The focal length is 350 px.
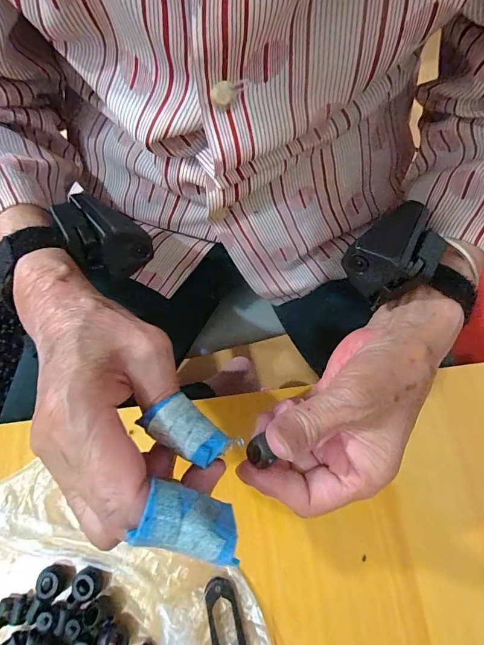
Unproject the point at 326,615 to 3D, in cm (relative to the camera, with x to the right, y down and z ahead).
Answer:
(5.4, 18.7, 22.5)

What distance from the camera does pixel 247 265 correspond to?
0.32 metres

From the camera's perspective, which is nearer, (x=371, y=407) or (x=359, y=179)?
(x=371, y=407)

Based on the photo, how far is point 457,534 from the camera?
243 millimetres

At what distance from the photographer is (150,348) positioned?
0.527 feet

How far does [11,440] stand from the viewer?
255 millimetres

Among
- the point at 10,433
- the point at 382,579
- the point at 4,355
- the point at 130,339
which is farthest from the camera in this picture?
the point at 4,355

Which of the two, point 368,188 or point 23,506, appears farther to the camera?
point 368,188

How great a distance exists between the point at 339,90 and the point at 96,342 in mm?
177

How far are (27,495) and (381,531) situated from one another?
0.24 meters

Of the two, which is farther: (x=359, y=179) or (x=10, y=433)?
(x=359, y=179)

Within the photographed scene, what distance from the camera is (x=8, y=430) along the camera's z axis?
25.7cm

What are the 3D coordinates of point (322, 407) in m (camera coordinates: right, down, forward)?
(0.040, 0.043, 0.176)

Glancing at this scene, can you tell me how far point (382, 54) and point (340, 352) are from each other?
0.511 feet

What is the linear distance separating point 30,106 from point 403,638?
16.70 inches

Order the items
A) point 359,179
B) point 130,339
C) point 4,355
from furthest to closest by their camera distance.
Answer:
point 4,355, point 359,179, point 130,339

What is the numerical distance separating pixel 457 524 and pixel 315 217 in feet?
0.81

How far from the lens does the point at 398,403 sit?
0.18 m

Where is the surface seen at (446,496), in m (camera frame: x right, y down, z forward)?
(0.146, 0.124, 0.252)

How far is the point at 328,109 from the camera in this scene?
7.73 inches

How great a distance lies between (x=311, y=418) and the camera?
17.5cm

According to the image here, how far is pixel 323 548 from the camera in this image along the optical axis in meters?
0.24

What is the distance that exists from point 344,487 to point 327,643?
0.12 metres
